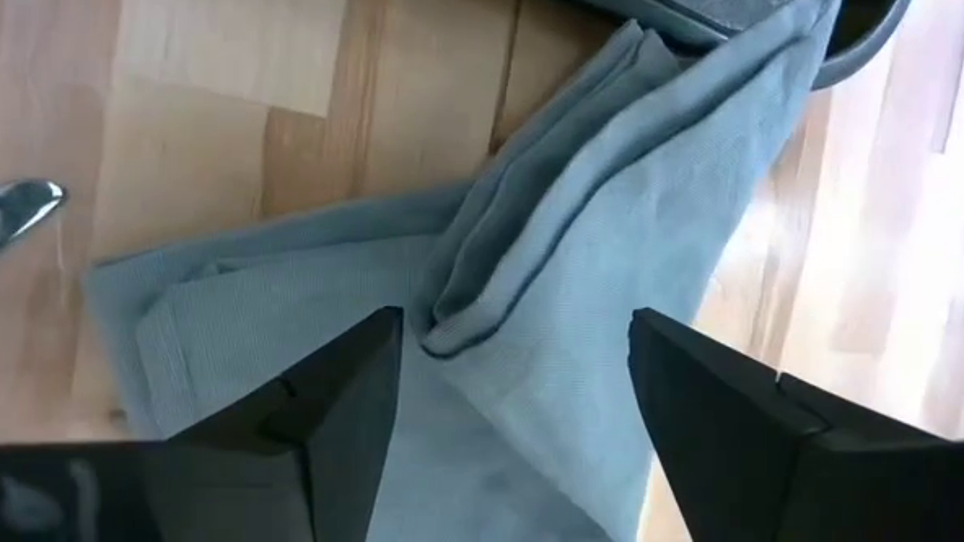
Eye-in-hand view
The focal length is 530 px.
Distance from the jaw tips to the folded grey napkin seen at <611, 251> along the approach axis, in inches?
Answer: 1.0 inches
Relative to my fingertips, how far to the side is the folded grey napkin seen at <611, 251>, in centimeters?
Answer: 2.2 centimeters to the right
